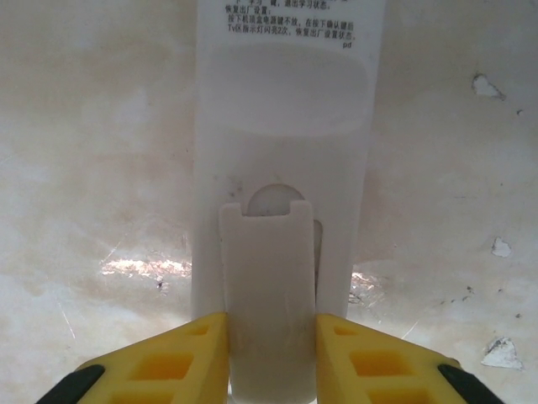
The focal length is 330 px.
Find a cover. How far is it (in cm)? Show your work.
Position in the image: (269, 279)
Opposite edges: (225, 307), (315, 300)
Size in the image = √((315 − 225)² + (307 − 300)²) = 90 px
Real size ≈ 2.5 cm
Depth = focal length × real size / size in the image = 330 × 2.5 / 90 = 9.2 cm
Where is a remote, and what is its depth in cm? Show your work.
Position in the image: (282, 101)
Opposite edges: (195, 156), (365, 160)
Size in the image = √((365 − 195)² + (160 − 156)²) = 170 px
Real size ≈ 4.6 cm
Depth = focal length × real size / size in the image = 330 × 4.6 / 170 = 8.9 cm
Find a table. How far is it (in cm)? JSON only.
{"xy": [85, 126], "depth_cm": 10.3}
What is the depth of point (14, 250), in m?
0.112
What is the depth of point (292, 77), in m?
0.082
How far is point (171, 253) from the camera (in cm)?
11.3
